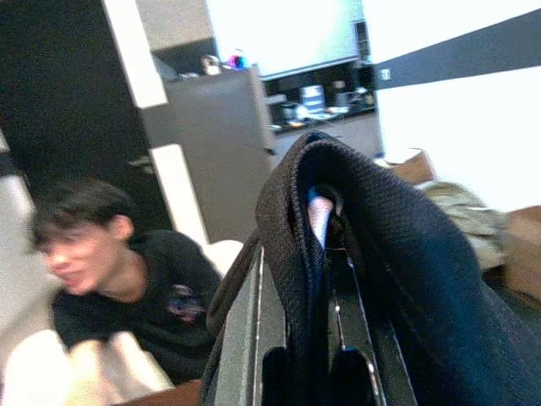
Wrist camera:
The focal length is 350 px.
Who's farther from the camera here, pixel (109, 331) or pixel (303, 345)? Return JSON. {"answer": "pixel (109, 331)"}
What's the z-distance of pixel (235, 313) from the camera? (in inches) Return JSON. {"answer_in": 2.8}
From the camera, how far is pixel (329, 237)? (in inches) Return JSON. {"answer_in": 3.3}
For this image, determine the depth of pixel (247, 286). (in inches) Return JSON. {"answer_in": 2.9}
What is the distance between the camera and pixel (378, 272)? (in inches) Return JSON. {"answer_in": 2.9}
Checking: how far is pixel (432, 232) from my camera right now? (in inches) Return JSON. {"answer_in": 2.7}
